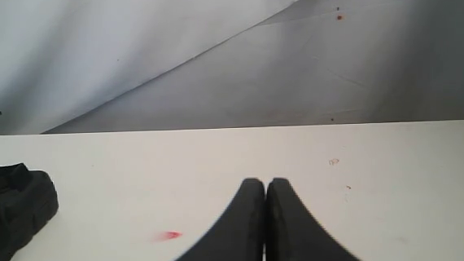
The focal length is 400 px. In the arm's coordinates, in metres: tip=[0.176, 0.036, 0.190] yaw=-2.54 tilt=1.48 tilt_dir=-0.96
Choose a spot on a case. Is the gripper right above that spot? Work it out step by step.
Case: pixel (20, 206)
Where the gripper would land: below the image
Error right in the image ≈ -0.263 m
Error up in the image ≈ 0.252 m
Image right, in the arm's axes = (cos(yaw), sin(yaw)) = (cos(-2.54), sin(-2.54)) = (-0.824, -0.566)
Image up, in the arm's axes = (-sin(yaw), cos(yaw)) = (0.566, -0.824)
Move = error right × image right + error up × image up = -0.263 × (-0.824, -0.566) + 0.252 × (0.566, -0.824) = (0.359, -0.059) m
Goal = tip + move = (0.176, 0.036) + (0.359, -0.059) = (0.535, -0.023) m
Distance to move = √(0.359² + (-0.059)²) = 0.364 m
Lined up (within 0.02 m)? 0.364 ≥ 0.02, so no
